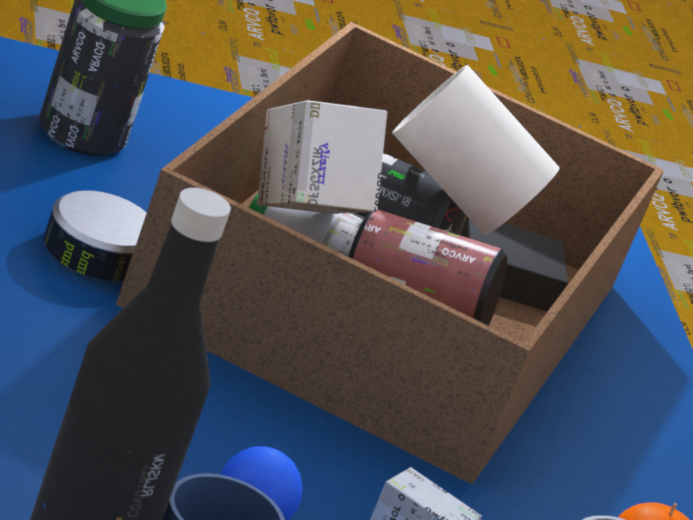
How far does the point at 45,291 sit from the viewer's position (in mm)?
1877

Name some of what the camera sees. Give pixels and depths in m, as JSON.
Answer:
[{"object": "bottle", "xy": [140, 386], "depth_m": 1.443}, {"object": "box", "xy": [322, 157], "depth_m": 1.867}]

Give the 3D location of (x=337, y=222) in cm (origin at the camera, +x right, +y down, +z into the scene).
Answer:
(-0.7, -2.9, 198.7)

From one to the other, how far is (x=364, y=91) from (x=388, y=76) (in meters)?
0.027

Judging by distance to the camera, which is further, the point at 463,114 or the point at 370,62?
the point at 370,62

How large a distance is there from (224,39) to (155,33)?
2165 mm

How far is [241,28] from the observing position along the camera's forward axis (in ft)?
13.970

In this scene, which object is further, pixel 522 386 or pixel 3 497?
pixel 522 386

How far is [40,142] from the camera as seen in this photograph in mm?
2074

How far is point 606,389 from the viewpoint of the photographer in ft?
6.653

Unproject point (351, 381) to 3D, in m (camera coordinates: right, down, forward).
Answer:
(0.003, 0.089, 1.845)

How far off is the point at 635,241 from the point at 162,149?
17.67 inches

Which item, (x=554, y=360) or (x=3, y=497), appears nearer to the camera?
(x=3, y=497)

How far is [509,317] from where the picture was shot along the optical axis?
6.798 ft

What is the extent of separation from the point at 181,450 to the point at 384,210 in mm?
588

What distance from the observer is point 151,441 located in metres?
1.460

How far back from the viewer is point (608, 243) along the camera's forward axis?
1.976 meters

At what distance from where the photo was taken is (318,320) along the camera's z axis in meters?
1.837
